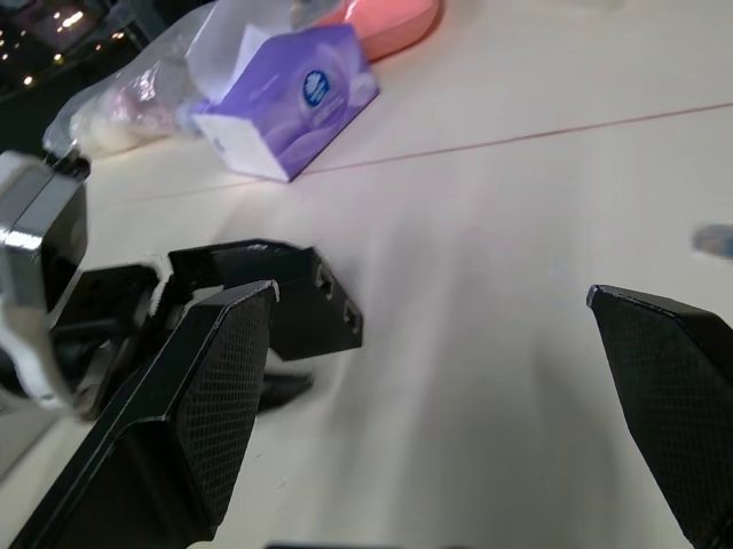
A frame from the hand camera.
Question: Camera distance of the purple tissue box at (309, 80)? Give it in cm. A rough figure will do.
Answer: 34

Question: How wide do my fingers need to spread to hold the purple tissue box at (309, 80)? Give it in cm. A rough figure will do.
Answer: 9

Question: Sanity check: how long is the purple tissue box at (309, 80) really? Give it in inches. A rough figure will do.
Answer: 6

